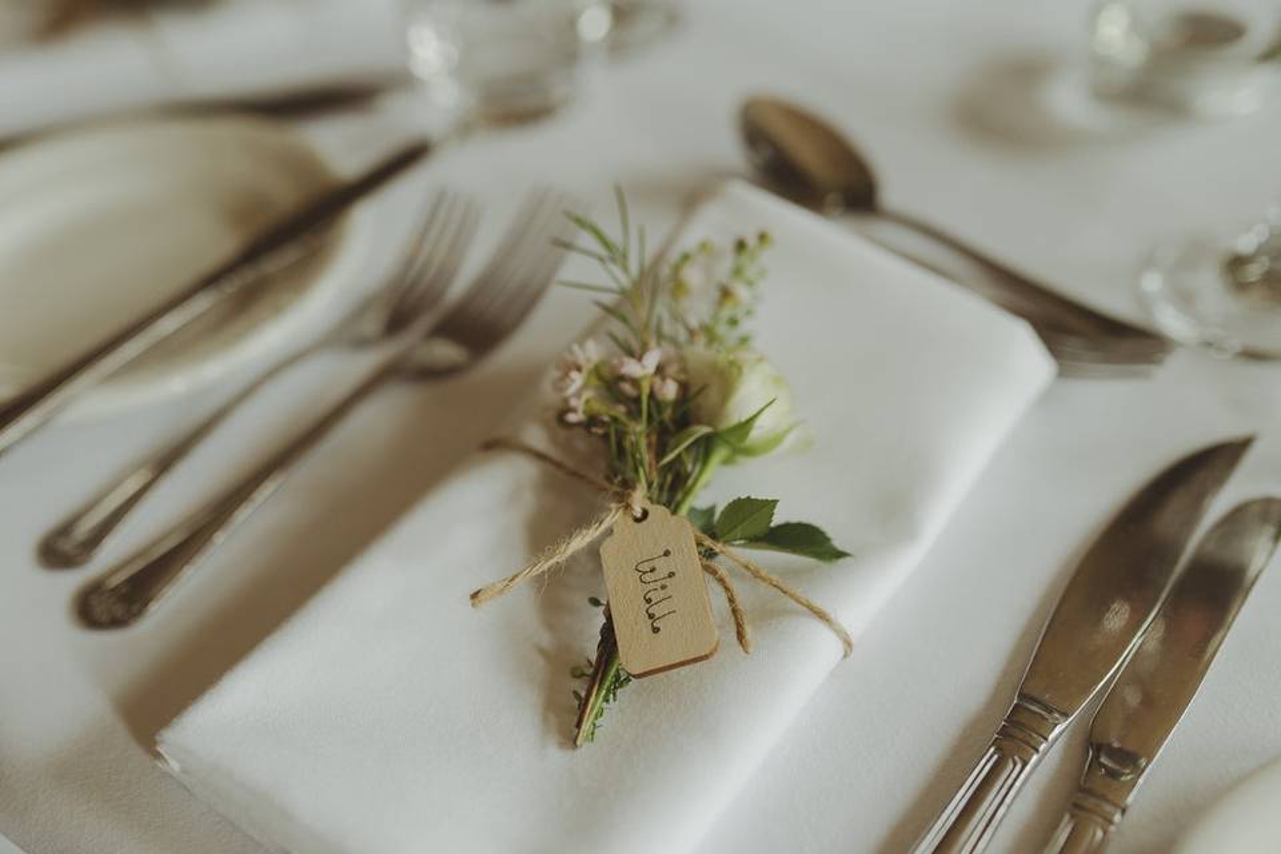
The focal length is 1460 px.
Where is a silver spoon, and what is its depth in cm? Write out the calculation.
Position in the image: (851, 190)
Edge pixels: (739, 118), (1164, 350)
Size in the image = √((1164 − 739)² + (350 − 118)²) = 484 px
Actual size ≈ 16.5 cm
Depth = focal length × actual size / size in the image = 1460 × 16.5 / 484 = 49.8 cm
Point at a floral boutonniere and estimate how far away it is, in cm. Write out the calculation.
Position in the image: (669, 454)
Edge pixels: (589, 738), (681, 254)
Size in the image = √((681 − 589)² + (738 − 254)²) = 493 px
Actual size ≈ 12.1 cm
Depth = focal length × actual size / size in the image = 1460 × 12.1 / 493 = 35.8 cm
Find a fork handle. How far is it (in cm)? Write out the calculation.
Position in the image: (207, 525)
Edge pixels: (87, 623), (399, 362)
Size in the image = √((399 − 87)² + (623 − 362)²) = 407 px
Actual size ≈ 11.0 cm
Depth = focal length × actual size / size in the image = 1460 × 11.0 / 407 = 39.5 cm
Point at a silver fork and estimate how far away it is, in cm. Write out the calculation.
Position in the image: (407, 356)
Edge pixels: (87, 625), (567, 228)
Size in the image = √((567 − 87)² + (625 − 228)²) = 623 px
Actual size ≈ 19.0 cm
Depth = focal length × actual size / size in the image = 1460 × 19.0 / 623 = 44.5 cm
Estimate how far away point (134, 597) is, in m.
0.386
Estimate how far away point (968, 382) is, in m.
0.390
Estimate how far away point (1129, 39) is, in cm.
52.5
